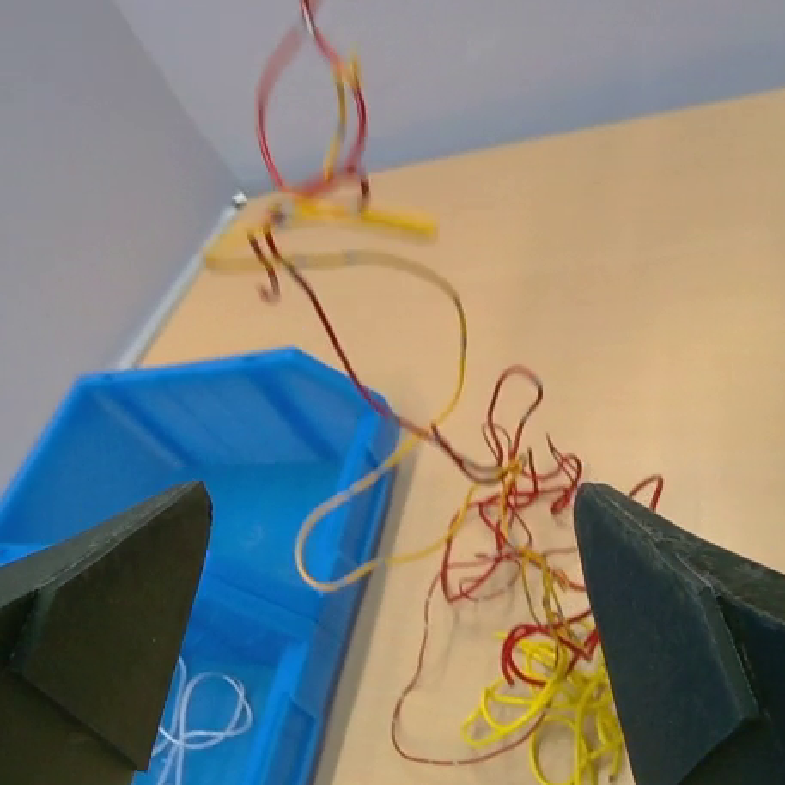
Measured along the approach axis, the fingertips are short of the blue bin seen at [268, 428] by 217 millimetres.
Relative to the end effector, the blue bin seen at [268, 428] falls on the left.
